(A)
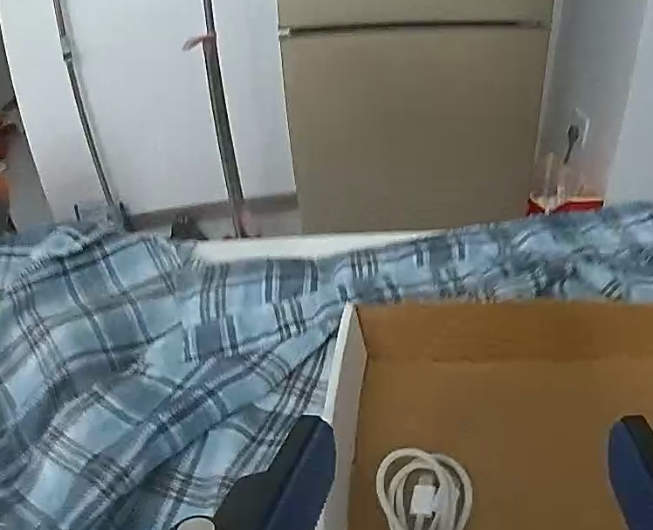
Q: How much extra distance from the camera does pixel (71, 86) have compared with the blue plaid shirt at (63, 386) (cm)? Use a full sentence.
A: The offset in depth of pixel (71, 86) relative to the blue plaid shirt at (63, 386) is 119 centimeters.
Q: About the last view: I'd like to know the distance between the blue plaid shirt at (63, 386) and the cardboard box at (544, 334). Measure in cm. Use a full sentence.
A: The distance of the blue plaid shirt at (63, 386) from the cardboard box at (544, 334) is about 26 centimeters.
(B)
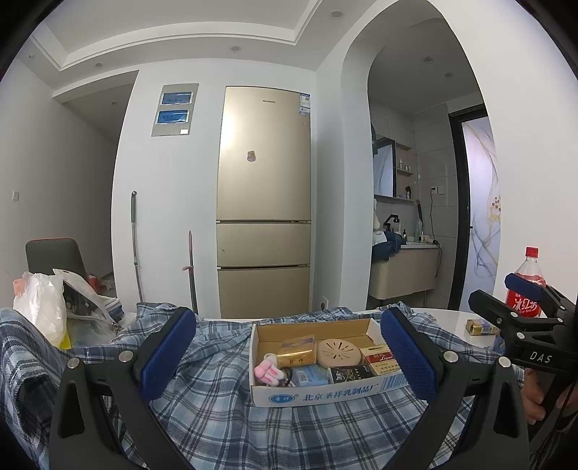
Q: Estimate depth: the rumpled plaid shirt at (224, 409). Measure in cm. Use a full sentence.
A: By my estimate, the rumpled plaid shirt at (224, 409) is 21 centimeters from the camera.
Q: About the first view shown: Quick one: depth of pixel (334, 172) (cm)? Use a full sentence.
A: Pixel (334, 172) is at a depth of 112 centimeters.
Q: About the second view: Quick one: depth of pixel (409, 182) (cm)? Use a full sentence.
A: In camera coordinates, pixel (409, 182) has a depth of 205 centimeters.
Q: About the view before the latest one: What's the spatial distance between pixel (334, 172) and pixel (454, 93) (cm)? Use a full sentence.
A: distance from pixel (334, 172) to pixel (454, 93) is roughly 30 centimeters
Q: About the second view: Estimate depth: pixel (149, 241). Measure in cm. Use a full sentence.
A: From where the picture was taken, pixel (149, 241) is about 146 centimeters away.
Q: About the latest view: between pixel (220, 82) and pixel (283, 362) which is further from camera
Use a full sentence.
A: Between pixel (220, 82) and pixel (283, 362), the object deeper in the scene is pixel (220, 82).
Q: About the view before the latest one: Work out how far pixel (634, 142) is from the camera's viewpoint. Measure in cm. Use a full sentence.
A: The estimated depth of pixel (634, 142) from the camera is 115 centimeters.
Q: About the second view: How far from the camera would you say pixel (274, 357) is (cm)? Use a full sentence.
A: Relative to the camera, pixel (274, 357) sits at a depth of 28 centimeters.
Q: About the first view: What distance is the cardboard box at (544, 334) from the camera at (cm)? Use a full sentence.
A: Looking through the camera, the cardboard box at (544, 334) is about 26 centimeters away.
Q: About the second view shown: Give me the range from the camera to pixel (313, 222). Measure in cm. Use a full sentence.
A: Pixel (313, 222) has a depth from the camera of 182 centimeters.
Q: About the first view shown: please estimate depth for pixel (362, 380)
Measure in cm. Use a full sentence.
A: In camera coordinates, pixel (362, 380) has a depth of 27 centimeters.
